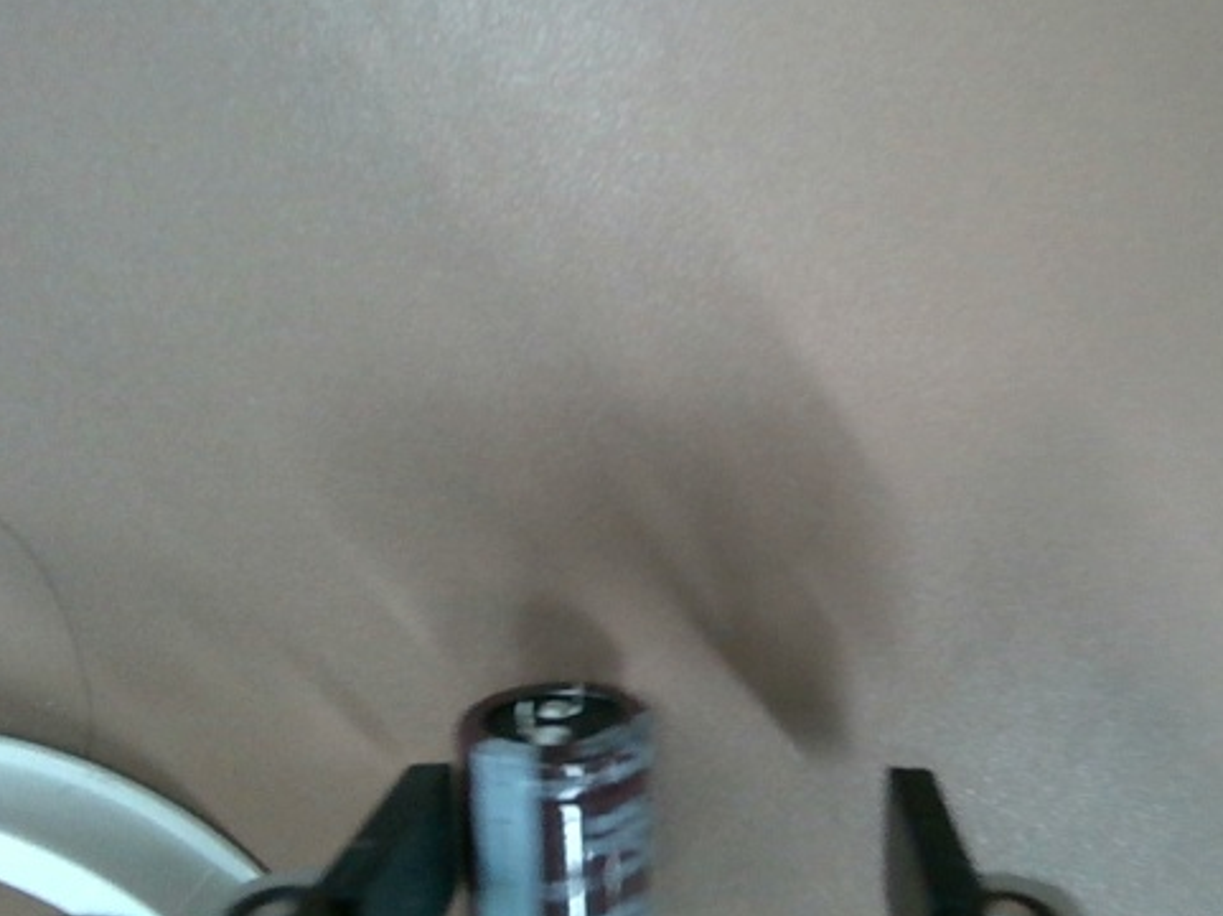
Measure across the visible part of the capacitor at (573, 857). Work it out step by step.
Actual size ≈ 2.6 cm
Endpoints: (470, 865), (653, 852)
Size in the image = √((653 - 470)² + (865 - 852)²) = 183 px
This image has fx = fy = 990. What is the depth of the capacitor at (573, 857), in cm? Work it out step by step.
Depth = focal length · actual size / size in the image = 990 · 2.6 / 183 = 14.1 cm
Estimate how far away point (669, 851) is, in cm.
17.6
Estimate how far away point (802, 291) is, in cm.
16.1
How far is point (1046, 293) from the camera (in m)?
0.16
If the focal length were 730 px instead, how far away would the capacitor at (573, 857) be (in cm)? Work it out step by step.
Depth = focal length · actual size / size in the image = 730 · 2.6 / 183 = 10.4 cm
